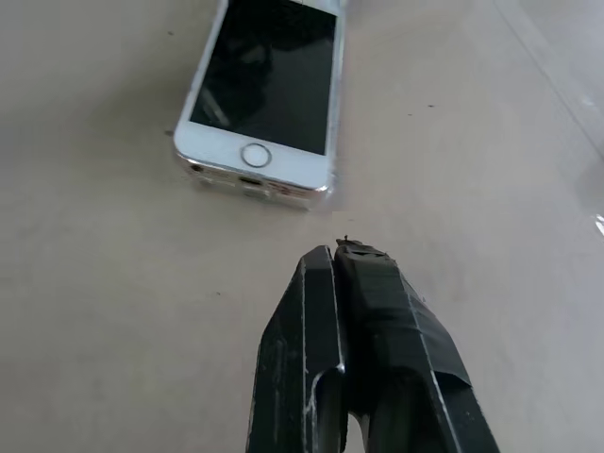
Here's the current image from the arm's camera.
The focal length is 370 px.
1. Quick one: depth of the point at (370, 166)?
approx. 16 centimeters
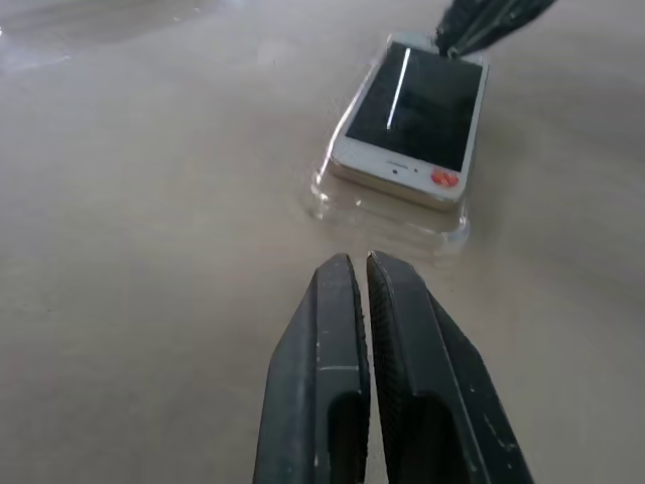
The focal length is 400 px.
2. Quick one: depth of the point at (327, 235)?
approx. 14 centimeters
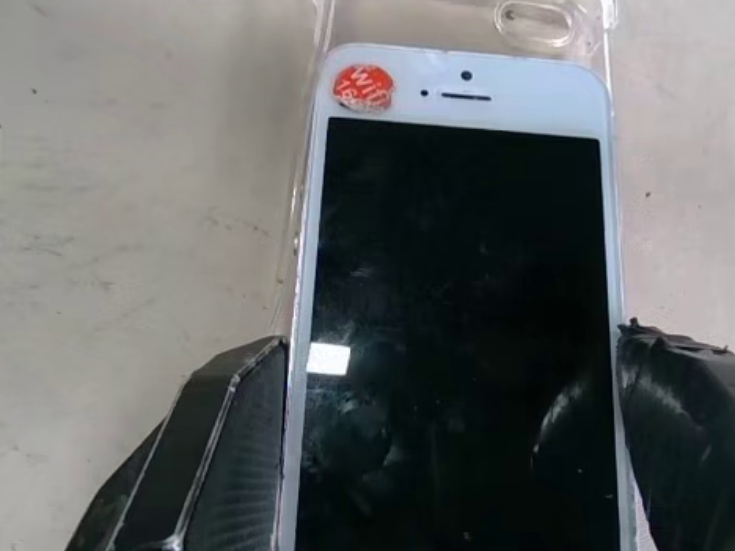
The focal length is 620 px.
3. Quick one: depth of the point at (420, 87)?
approx. 11 centimeters
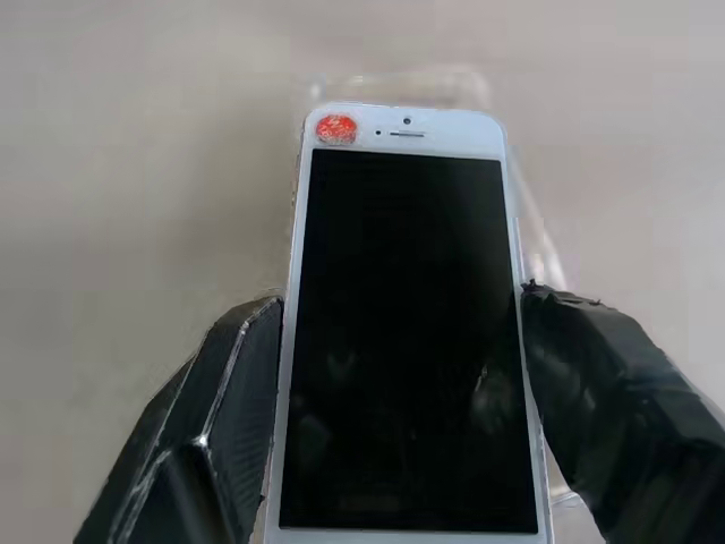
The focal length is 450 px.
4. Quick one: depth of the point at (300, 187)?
approx. 11 centimeters
